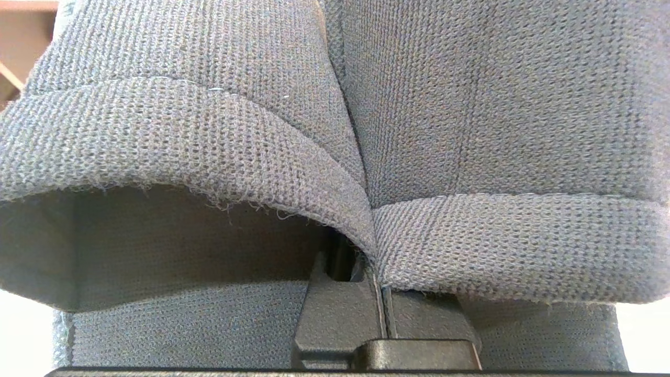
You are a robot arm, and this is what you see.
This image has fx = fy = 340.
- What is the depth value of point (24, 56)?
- About 603 mm.
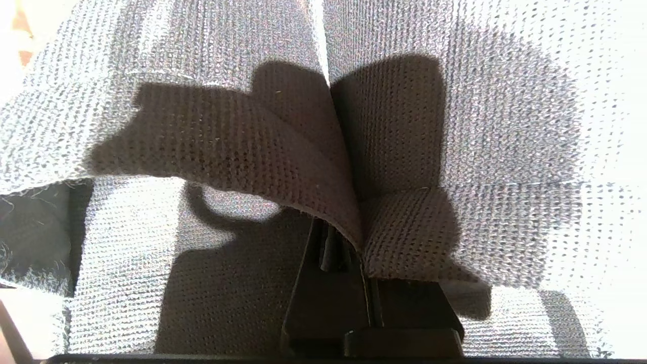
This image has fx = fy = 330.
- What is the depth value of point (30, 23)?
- About 406 mm.
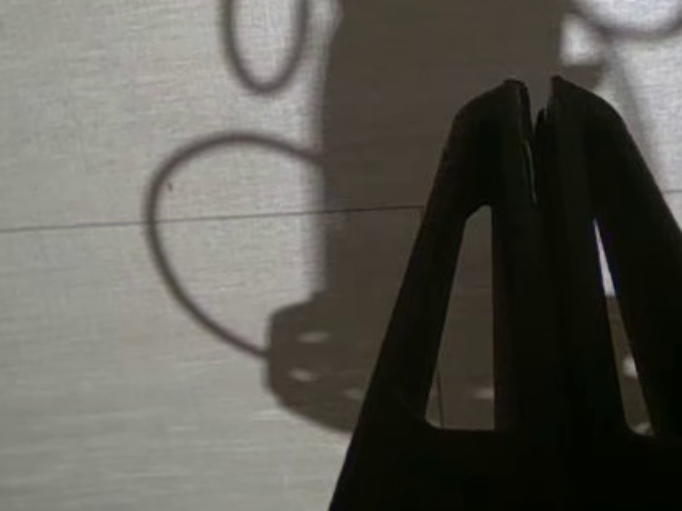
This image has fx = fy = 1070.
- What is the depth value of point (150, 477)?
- About 608 mm.
